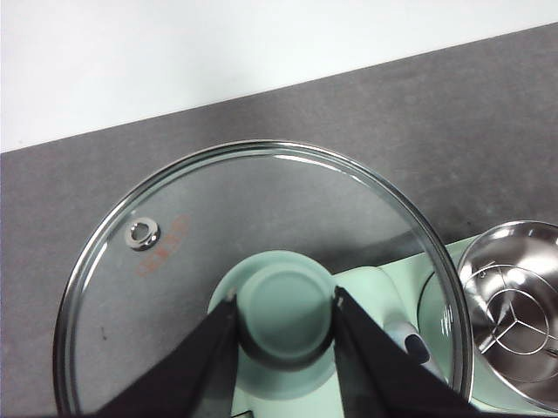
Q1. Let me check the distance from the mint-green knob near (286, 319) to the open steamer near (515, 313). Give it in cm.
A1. 36.9 cm

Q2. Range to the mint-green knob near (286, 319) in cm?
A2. 10.7 cm

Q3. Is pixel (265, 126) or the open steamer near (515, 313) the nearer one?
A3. the open steamer near (515, 313)

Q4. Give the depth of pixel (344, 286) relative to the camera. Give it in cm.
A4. 38.8 cm

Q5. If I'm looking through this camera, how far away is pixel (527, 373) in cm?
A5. 37.0 cm

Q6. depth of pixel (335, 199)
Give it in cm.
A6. 49.1 cm

